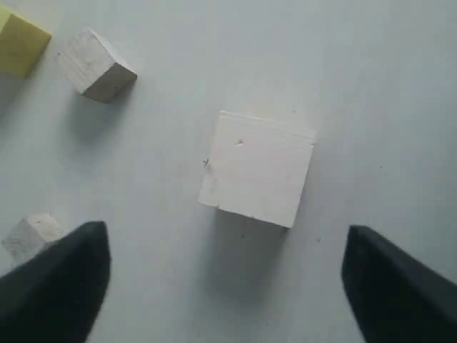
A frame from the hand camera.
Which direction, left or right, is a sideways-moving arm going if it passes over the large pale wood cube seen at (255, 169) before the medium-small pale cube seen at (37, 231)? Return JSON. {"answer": "left"}
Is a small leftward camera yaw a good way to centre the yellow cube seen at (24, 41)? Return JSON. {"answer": "yes"}
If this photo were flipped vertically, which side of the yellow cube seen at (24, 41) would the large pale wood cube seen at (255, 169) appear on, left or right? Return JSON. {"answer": "right"}
